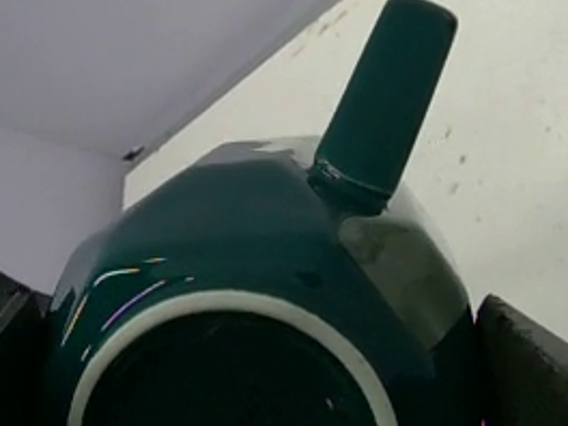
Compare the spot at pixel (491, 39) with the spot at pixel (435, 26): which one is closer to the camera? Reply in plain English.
The closer one is the spot at pixel (435, 26).
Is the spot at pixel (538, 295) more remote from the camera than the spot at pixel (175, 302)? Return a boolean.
True
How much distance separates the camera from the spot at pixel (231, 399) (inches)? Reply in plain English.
Roughly 4.7 inches from the viewpoint.
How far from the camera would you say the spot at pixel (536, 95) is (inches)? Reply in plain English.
That's 21.0 inches.
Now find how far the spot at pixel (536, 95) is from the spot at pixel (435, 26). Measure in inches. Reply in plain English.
Around 16.0 inches, point to point.
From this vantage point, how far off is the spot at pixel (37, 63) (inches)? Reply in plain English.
Looks like 36.1 inches.
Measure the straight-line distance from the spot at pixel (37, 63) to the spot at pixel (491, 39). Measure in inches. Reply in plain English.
Just about 21.0 inches.
